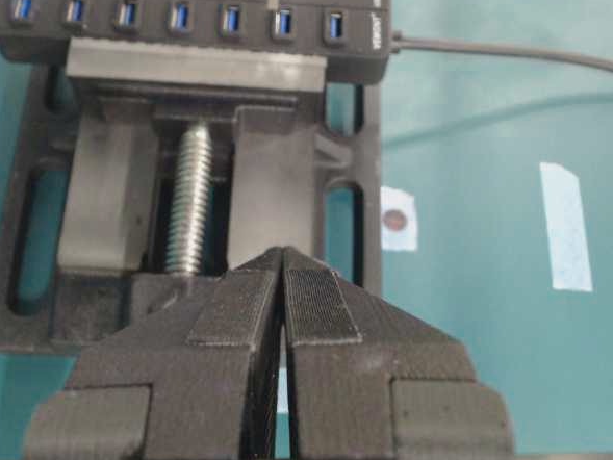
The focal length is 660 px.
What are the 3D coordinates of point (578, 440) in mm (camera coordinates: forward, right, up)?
(265, 109, -85)

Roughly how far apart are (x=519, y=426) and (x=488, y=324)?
0.04 meters

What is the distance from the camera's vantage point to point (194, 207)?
0.24m

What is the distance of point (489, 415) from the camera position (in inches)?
3.07

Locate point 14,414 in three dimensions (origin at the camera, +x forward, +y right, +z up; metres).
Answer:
(0.251, -0.112, -0.071)

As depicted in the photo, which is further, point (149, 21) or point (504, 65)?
point (504, 65)

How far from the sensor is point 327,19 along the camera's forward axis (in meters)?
0.26

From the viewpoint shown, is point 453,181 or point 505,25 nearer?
point 453,181

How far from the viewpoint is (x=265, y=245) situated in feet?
0.84

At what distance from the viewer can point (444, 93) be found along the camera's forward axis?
32.1cm

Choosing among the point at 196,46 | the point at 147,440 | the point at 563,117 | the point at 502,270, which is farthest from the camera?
the point at 563,117

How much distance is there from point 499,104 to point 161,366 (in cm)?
27.1

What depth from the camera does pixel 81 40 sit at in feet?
0.83

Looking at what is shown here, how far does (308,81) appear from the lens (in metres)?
0.26

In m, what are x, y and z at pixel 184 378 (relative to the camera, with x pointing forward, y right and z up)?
(0.085, -0.016, -0.019)

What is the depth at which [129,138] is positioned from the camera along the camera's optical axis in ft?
0.88

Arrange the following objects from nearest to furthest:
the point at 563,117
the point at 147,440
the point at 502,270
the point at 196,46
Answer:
the point at 147,440 → the point at 196,46 → the point at 502,270 → the point at 563,117

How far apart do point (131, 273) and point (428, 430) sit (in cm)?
19.2

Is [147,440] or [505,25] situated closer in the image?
[147,440]

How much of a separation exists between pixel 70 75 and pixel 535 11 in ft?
0.77

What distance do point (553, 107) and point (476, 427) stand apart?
0.28 m

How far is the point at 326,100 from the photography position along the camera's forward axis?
0.31 m

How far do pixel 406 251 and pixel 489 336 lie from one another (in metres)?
0.05
